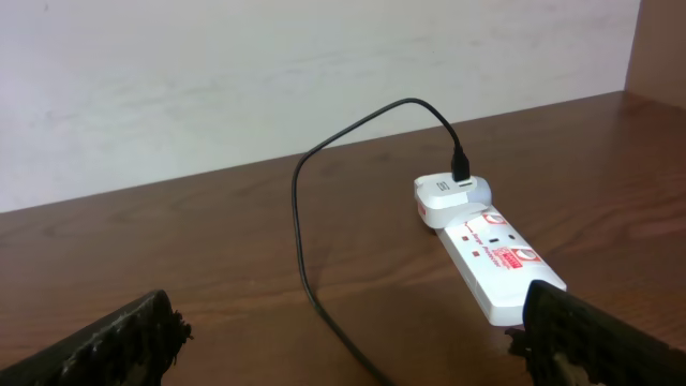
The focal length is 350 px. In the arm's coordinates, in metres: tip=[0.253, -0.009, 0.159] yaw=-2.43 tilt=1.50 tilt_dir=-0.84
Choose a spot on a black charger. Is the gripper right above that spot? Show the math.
Black charger: pixel (460, 165)
Spot straight below the gripper: below the picture
Gap right in the picture ~ 0.103 m
Gap up in the picture ~ 0.249 m
Picture right, in the arm's axes = (cos(yaw), sin(yaw)) = (cos(-2.43), sin(-2.43)) = (-0.757, -0.653)
Picture up, in the arm's axes = (-sin(yaw), cos(yaw)) = (0.653, -0.757)
Move = gap right * picture right + gap up * picture up = 0.103 * (-0.757, -0.653) + 0.249 * (0.653, -0.757) = (0.085, -0.256) m
Target = tip + move = (0.253, -0.009) + (0.085, -0.256) = (0.338, -0.265) m
Length of the move = sqrt(0.085**2 + (-0.256)**2) = 0.270 m
Lined up (within 0.02 m)? 0.270 >= 0.02, so no
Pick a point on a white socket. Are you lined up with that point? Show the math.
White socket: pixel (488, 258)
Spot straight below the gripper: below the picture
Gap right in the picture ~ 0.104 m
Gap up in the picture ~ 0.171 m
Picture right, in the arm's axes = (cos(yaw), sin(yaw)) = (cos(-2.43), sin(-2.43)) = (-0.757, -0.653)
Picture up, in the arm's axes = (-sin(yaw), cos(yaw)) = (0.653, -0.757)
Move = gap right * picture right + gap up * picture up = 0.104 * (-0.757, -0.653) + 0.171 * (0.653, -0.757) = (0.033, -0.197) m
Target = tip + move = (0.253, -0.009) + (0.033, -0.197) = (0.286, -0.206) m
Length of the move = sqrt(0.033**2 + (-0.197)**2) = 0.200 m
Lined up (within 0.02 m)? 0.200 >= 0.02, so no
